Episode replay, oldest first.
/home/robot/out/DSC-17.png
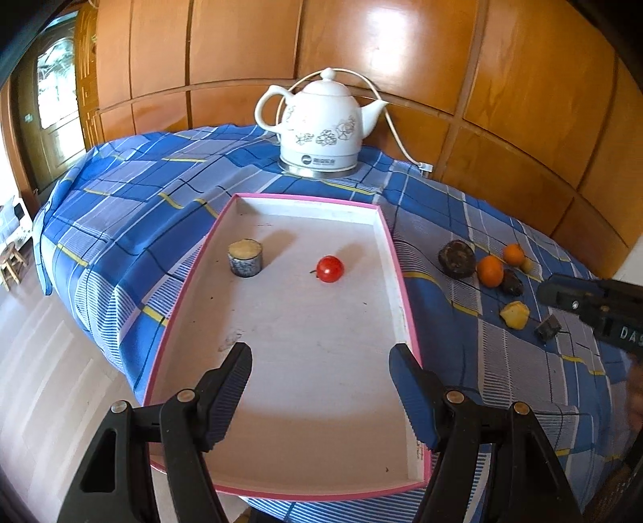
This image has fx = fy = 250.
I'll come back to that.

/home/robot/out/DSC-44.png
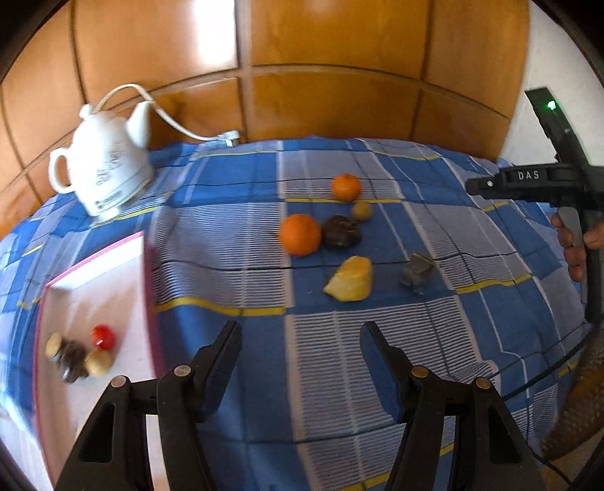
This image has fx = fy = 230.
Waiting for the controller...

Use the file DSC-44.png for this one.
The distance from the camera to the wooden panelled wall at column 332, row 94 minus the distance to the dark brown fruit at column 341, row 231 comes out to 152 mm.
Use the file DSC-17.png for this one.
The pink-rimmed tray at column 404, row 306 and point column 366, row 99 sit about 496 mm from each other.
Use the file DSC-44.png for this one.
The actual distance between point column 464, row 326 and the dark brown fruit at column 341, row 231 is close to 162 mm.
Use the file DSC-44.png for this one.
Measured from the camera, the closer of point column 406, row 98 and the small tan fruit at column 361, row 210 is the small tan fruit at column 361, row 210.
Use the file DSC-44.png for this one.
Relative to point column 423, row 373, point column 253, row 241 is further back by 180 mm.
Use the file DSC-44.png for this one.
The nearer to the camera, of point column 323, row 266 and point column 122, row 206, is point column 323, row 266.
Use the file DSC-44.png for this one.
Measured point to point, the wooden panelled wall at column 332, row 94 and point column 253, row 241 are 369 mm apart.
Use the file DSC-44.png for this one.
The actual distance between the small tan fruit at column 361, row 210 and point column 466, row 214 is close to 196 mm.
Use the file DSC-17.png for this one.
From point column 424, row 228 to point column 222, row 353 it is 312 mm.
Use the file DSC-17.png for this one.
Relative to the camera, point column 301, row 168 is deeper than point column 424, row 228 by 63 mm.
